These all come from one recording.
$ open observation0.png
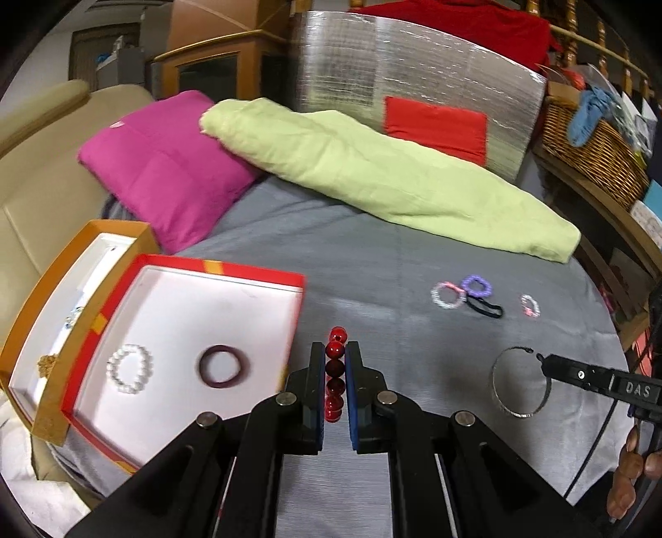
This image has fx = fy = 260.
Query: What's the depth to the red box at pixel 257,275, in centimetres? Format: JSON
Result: {"value_cm": 30.2}
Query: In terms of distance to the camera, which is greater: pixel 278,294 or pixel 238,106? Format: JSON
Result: {"value": "pixel 238,106"}
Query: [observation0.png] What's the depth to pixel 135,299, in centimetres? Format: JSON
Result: {"value_cm": 27.9}
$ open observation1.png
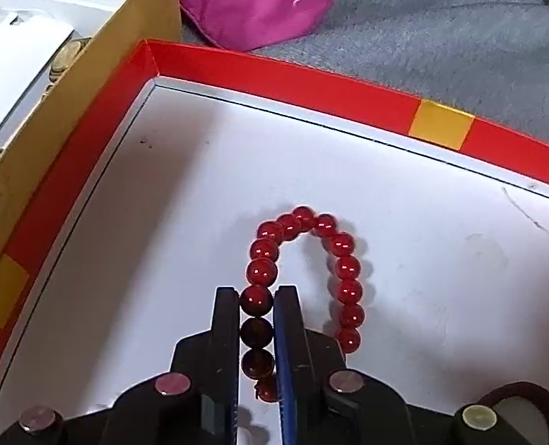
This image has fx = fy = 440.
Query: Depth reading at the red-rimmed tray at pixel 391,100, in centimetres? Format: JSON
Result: {"value_cm": 17.1}
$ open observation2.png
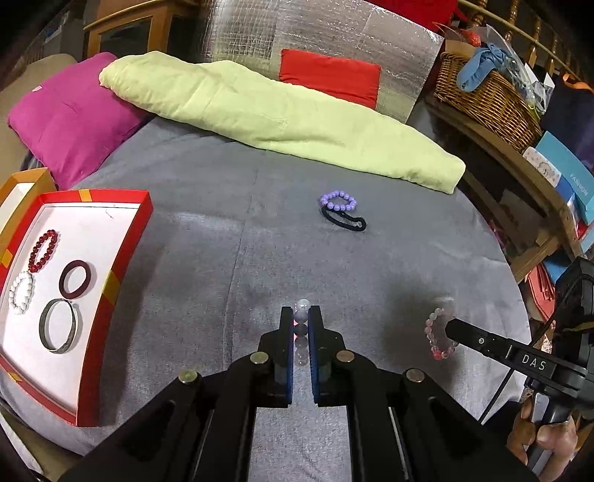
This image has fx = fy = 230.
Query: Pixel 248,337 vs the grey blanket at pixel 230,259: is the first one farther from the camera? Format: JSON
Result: {"value": false}
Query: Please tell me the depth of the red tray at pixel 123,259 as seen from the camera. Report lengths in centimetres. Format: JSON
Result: {"value_cm": 18.1}
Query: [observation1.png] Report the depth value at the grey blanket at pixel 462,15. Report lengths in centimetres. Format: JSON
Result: {"value_cm": 25.4}
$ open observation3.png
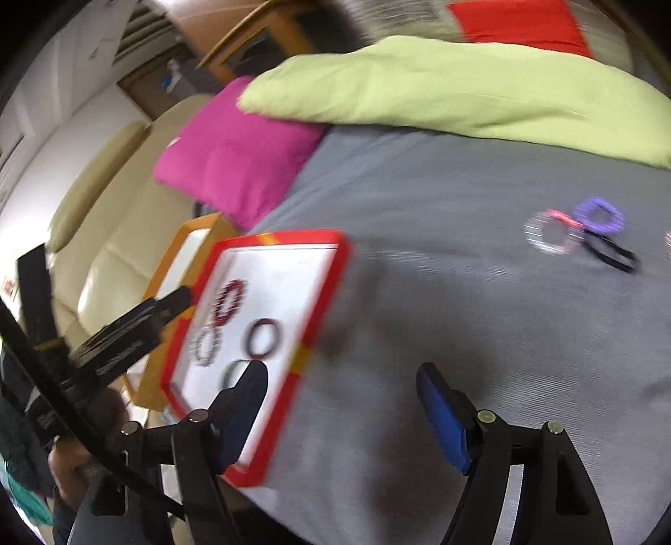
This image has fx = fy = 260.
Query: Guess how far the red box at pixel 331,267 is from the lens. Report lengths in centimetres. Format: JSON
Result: {"value_cm": 23.9}
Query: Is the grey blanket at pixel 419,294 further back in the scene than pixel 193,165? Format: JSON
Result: {"value": false}
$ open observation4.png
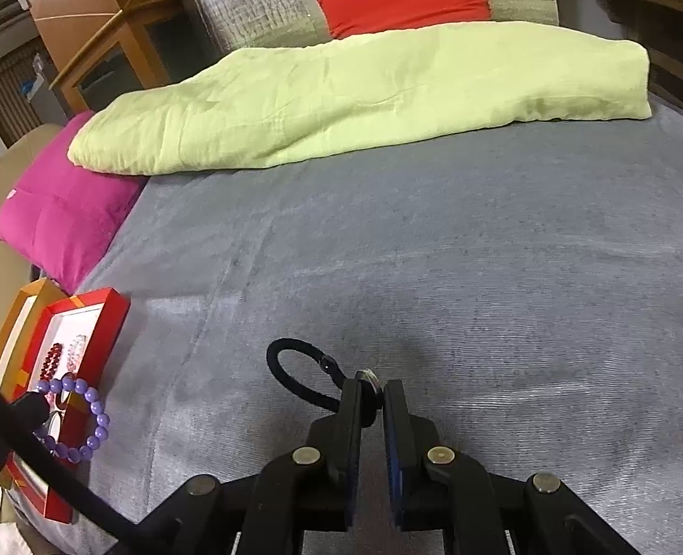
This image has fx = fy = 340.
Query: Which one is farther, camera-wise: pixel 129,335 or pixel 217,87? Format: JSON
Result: {"value": "pixel 217,87"}
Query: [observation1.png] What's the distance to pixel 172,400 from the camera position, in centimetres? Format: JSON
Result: {"value_cm": 7.7}
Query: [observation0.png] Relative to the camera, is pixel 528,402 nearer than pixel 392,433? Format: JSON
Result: {"value": false}
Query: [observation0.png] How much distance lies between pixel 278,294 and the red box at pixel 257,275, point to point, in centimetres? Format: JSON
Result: {"value_cm": 3.6}
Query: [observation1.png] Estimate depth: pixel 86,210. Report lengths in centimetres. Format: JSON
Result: {"value_cm": 16.9}
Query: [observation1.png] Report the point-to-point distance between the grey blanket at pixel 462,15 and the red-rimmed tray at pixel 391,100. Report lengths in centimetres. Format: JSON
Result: {"value_cm": 14.7}
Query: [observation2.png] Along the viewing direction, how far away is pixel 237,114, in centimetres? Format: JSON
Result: {"value_cm": 34.6}
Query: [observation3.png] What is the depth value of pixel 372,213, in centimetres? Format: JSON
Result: {"value_cm": 28.6}
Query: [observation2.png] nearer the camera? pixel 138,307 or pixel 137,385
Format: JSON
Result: {"value": "pixel 137,385"}
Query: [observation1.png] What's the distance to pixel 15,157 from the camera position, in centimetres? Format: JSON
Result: {"value_cm": 12.5}
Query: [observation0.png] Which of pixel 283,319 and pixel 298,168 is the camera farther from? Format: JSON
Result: {"value": "pixel 298,168"}
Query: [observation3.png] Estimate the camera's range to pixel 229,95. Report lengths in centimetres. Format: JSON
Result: {"value_cm": 42.7}
